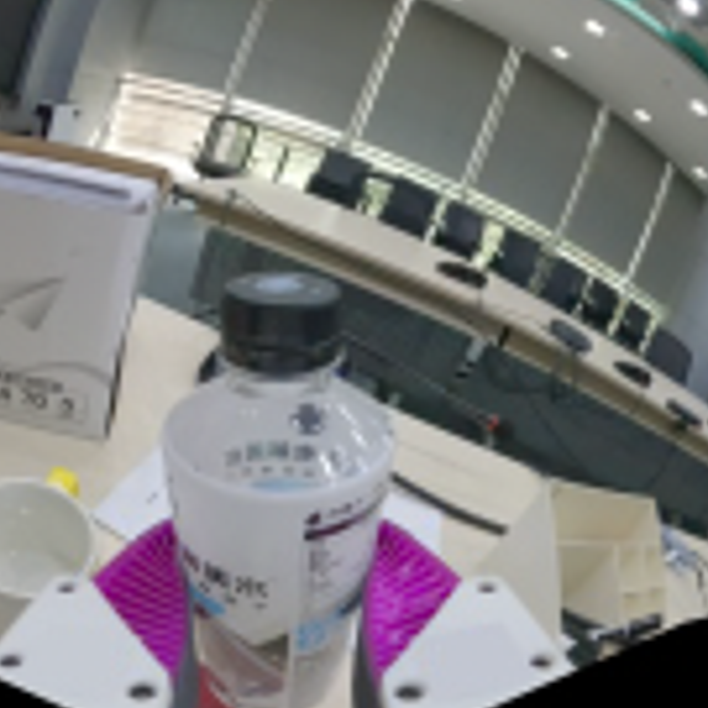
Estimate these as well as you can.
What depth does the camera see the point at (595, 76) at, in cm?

approximately 374.1 cm

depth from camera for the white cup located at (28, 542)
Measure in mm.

approximately 216 mm

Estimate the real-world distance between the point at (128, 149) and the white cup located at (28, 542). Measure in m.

approximately 5.476 m

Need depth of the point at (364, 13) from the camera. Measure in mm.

approximately 3960 mm

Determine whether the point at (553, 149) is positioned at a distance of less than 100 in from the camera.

no

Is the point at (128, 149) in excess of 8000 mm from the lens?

no

